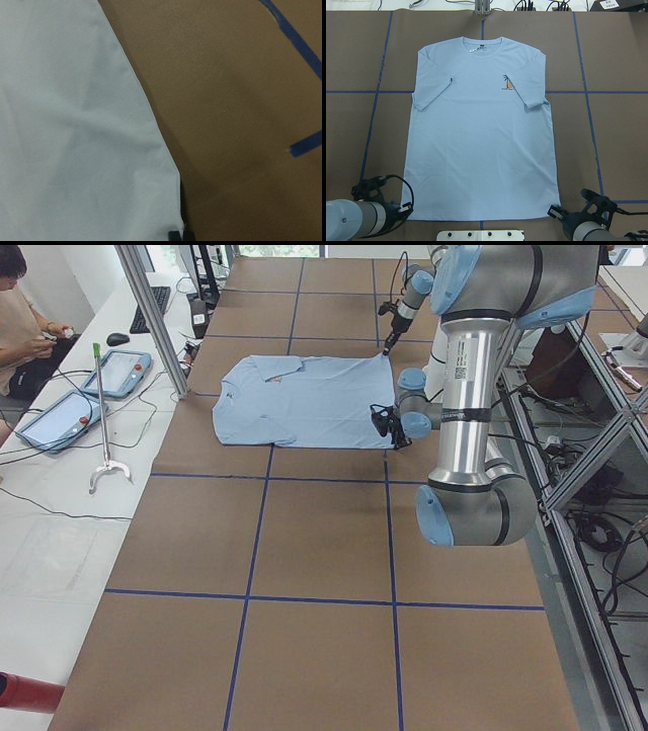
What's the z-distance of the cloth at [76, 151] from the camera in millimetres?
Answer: about 225 millimetres
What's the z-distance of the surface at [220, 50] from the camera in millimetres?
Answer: about 222 millimetres
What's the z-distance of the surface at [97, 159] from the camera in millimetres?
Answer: about 219 millimetres
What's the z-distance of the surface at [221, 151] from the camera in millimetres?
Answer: about 199 millimetres
